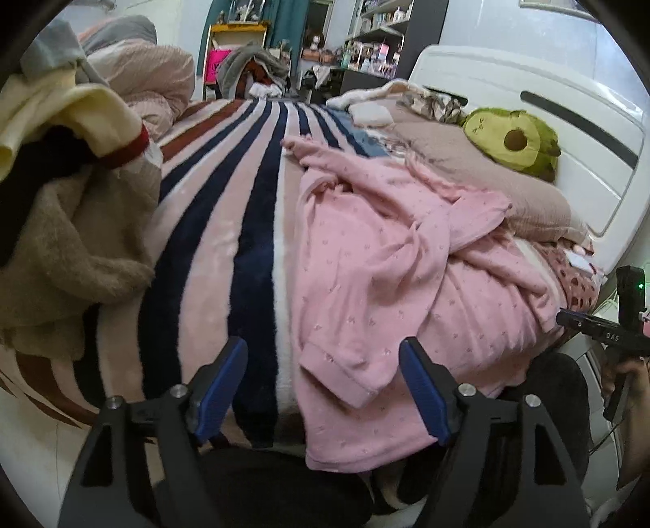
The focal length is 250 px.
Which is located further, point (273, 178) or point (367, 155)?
point (367, 155)

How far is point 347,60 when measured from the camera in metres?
1.196

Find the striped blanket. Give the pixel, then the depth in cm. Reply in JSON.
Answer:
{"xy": [228, 228], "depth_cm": 22.5}

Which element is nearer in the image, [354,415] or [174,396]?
[174,396]

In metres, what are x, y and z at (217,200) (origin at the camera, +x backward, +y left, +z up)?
(-0.260, 0.121, 0.084)

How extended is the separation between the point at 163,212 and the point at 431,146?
656 millimetres

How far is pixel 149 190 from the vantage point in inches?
7.58

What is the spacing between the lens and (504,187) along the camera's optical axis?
345 mm

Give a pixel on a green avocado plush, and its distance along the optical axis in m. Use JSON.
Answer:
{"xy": [512, 138], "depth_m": 0.501}

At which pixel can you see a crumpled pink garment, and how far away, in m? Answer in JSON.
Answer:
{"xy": [390, 260], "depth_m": 0.190}

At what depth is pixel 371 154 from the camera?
0.539m

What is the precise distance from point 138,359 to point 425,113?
1.046m

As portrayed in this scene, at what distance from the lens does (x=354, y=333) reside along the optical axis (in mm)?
160

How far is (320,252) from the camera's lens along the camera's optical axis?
0.214 m

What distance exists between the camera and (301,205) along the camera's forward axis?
0.254m

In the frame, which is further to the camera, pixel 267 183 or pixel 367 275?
pixel 267 183

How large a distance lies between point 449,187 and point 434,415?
43.1 centimetres

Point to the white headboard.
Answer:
(540, 110)

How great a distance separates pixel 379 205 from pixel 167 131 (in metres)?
0.592

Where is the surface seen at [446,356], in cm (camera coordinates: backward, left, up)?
(-18.8, -10.6, -7.1)

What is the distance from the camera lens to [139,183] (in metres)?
0.176
